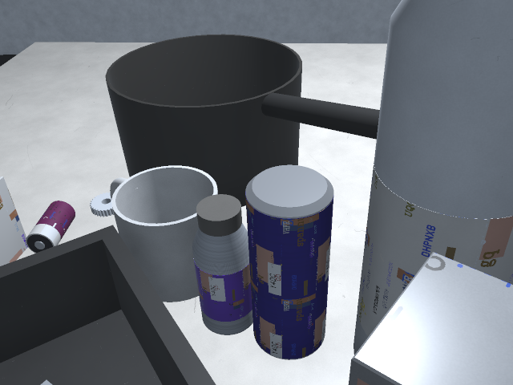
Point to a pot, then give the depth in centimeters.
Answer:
[221,128], 45.5 centimeters

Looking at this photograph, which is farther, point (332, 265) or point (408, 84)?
point (332, 265)

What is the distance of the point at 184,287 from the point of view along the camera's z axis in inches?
15.88

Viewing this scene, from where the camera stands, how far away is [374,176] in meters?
0.28

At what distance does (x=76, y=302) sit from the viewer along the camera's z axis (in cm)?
37.5

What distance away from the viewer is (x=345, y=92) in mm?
731

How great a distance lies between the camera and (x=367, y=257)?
304 mm

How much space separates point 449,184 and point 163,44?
44.2 cm

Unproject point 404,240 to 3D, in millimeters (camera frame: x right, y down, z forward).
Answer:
(76, 25, 263)

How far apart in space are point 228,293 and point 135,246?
0.08 m

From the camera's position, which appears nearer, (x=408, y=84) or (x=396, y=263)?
(x=408, y=84)

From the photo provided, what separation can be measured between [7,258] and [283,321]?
0.26 m

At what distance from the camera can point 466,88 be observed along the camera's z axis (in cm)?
20.6

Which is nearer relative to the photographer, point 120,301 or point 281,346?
point 281,346

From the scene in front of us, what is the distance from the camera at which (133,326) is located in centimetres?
37.2

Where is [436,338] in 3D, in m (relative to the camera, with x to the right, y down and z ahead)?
(0.062, 0.051, 0.176)

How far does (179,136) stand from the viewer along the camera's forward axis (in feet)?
1.51

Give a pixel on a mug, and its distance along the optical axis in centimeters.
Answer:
[163, 241], 37.3 centimeters

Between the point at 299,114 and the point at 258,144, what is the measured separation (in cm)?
6.9
